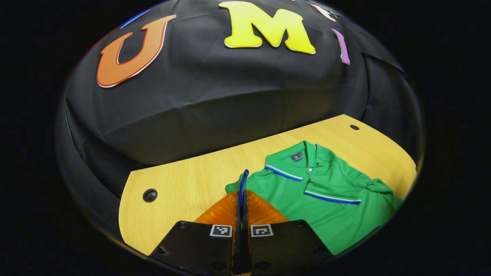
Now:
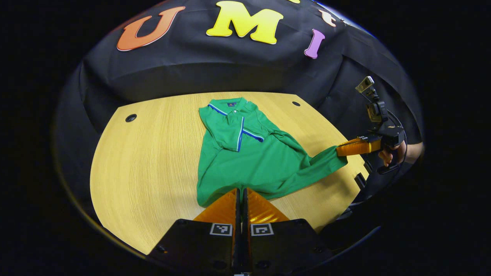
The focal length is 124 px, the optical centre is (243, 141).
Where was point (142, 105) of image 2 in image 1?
[162, 173]
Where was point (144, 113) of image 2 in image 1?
[168, 188]
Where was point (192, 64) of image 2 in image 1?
[219, 100]
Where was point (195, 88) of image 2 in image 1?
[233, 136]
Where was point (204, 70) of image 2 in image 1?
[241, 106]
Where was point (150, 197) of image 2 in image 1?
out of view
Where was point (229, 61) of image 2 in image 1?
[272, 87]
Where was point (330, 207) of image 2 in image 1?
out of view
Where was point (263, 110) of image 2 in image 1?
[336, 152]
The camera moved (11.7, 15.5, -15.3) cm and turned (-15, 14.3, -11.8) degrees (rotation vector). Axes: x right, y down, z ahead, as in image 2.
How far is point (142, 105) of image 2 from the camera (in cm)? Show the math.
Same point in image 1: (162, 173)
Lens distortion: too large to triangulate
Depth ≈ 40.9 cm
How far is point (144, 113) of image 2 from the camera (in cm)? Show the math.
Same point in image 1: (168, 188)
Lens distortion: too large to triangulate
Depth ≈ 36.9 cm
